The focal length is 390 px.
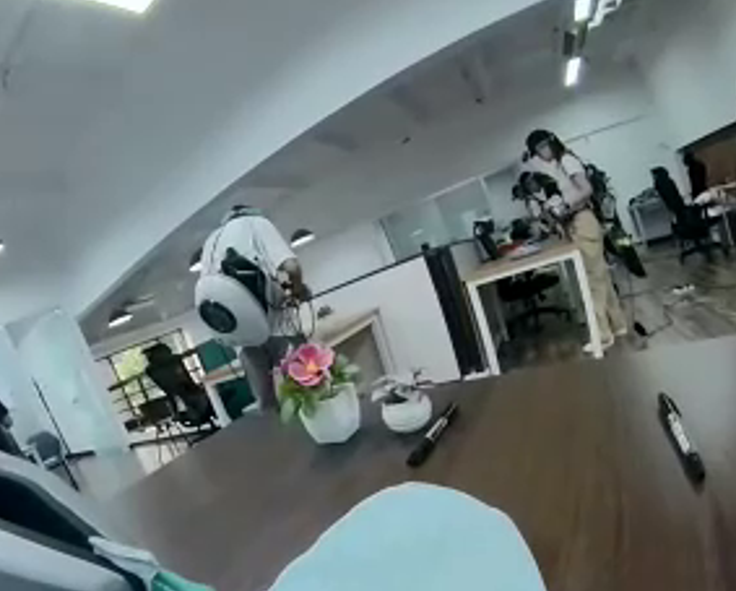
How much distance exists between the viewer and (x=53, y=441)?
11.530 feet

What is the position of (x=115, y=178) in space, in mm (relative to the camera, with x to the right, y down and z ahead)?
(-2471, -1390, 3641)

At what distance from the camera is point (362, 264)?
5.223 metres

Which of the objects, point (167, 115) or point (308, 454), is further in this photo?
point (167, 115)

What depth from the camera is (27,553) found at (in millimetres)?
68

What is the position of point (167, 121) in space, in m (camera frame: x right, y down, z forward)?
(-1.638, -1.671, 3.281)

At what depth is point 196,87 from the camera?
3.121m

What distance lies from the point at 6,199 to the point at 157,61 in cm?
224.2

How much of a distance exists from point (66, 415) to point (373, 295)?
4257mm

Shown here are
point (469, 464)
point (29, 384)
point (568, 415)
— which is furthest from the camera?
point (29, 384)

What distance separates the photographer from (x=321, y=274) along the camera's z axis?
516.5 centimetres

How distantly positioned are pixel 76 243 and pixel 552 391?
5263 millimetres

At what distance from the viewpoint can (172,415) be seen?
3.380 m

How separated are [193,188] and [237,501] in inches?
137.04

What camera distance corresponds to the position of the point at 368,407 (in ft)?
2.133

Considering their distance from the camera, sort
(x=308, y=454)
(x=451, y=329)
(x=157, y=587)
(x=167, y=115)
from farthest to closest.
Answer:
(x=167, y=115) > (x=451, y=329) > (x=308, y=454) > (x=157, y=587)

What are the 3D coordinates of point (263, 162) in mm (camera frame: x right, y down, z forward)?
(-759, -1074, 3144)

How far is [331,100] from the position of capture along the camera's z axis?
2.833 meters

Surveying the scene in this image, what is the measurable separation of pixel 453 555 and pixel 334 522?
17.7 centimetres

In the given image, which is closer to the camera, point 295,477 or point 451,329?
point 295,477

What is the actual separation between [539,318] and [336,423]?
4105 mm

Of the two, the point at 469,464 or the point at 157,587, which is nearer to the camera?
the point at 157,587

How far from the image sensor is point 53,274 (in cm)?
437.6
